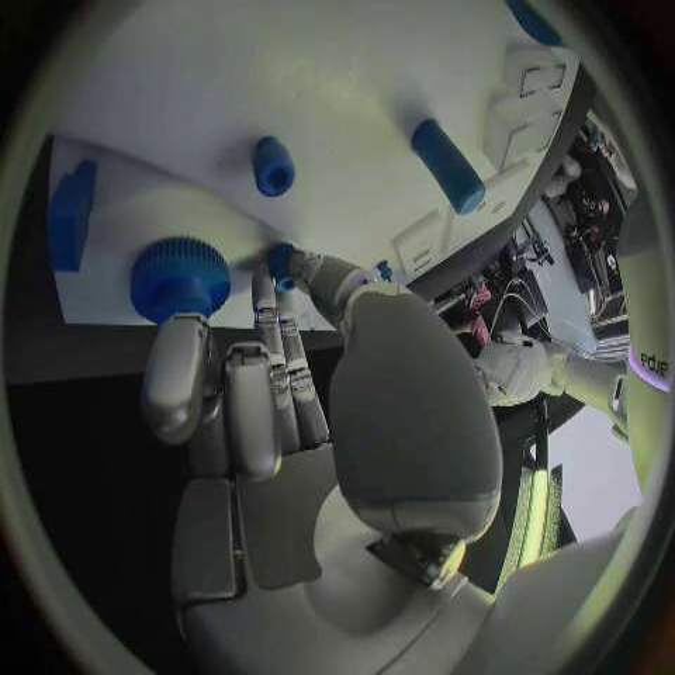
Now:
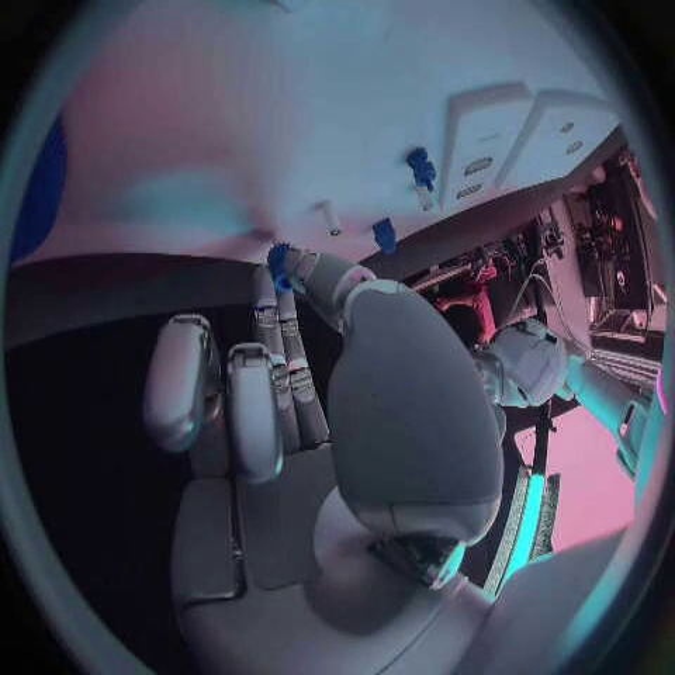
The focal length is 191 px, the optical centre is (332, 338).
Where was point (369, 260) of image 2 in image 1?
hidden
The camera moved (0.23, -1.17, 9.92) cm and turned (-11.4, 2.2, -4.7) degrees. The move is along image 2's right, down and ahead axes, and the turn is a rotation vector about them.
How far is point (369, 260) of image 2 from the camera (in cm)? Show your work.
In image 1: hidden, so can't triangulate
Depth ≈ 27.5 cm
